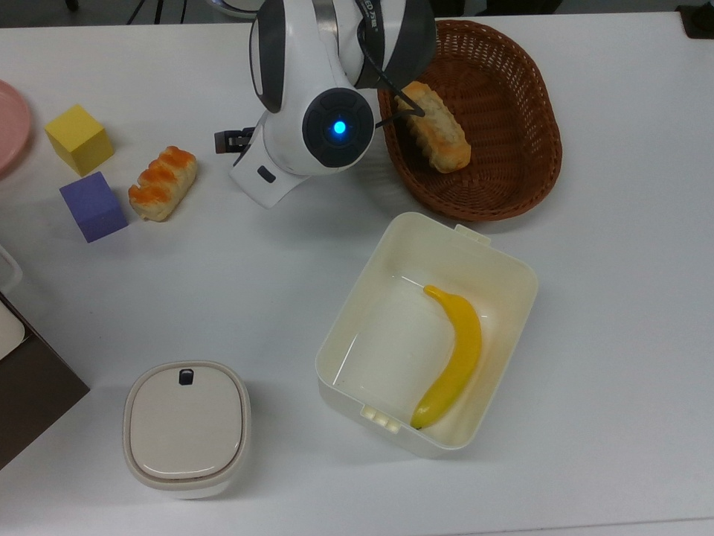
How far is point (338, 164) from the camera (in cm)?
61.7
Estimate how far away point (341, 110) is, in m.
0.594
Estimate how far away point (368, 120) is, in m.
0.606
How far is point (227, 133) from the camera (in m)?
0.818
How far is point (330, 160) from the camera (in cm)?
61.0
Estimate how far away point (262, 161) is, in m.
0.729
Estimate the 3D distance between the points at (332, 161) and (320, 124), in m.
0.037
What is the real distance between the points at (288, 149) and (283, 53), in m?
0.087
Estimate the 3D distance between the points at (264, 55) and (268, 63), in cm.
0.9
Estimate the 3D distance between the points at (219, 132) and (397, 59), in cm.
28.8
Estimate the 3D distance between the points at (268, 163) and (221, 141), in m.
0.138
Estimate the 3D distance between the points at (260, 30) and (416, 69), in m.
0.157
